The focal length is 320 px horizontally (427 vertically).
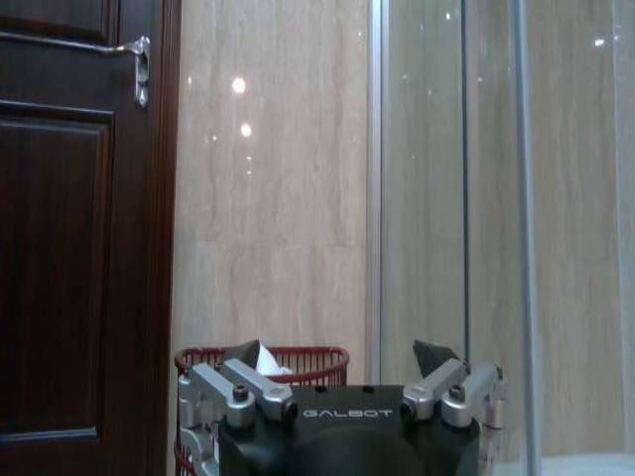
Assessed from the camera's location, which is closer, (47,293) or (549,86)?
(47,293)

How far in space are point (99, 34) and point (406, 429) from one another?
107.2cm

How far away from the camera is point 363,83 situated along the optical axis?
0.885 m

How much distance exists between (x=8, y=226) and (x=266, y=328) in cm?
67.0

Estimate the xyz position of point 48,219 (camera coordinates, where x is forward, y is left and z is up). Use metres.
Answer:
(0.804, 0.698, 0.041)

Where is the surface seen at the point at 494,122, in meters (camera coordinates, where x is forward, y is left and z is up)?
(0.962, -0.522, 0.270)

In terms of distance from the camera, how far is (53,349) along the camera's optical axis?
794 millimetres

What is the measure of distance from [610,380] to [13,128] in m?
1.762

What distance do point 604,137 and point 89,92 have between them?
1553 millimetres

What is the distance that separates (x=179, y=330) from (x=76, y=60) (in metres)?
0.605

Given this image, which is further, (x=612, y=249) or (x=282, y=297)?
(x=612, y=249)

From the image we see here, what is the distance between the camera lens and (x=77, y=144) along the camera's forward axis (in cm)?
82.5

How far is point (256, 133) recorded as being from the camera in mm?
820

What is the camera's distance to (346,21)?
88.5cm

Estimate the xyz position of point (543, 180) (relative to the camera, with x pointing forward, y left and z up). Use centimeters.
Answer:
(98.0, -68.4, 14.0)

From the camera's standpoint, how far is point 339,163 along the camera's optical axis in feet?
2.812

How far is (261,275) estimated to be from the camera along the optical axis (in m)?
0.801

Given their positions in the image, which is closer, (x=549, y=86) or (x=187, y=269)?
(x=187, y=269)

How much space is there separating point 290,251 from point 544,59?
0.930m

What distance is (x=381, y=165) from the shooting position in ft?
2.747

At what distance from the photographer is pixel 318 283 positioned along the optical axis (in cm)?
82.6
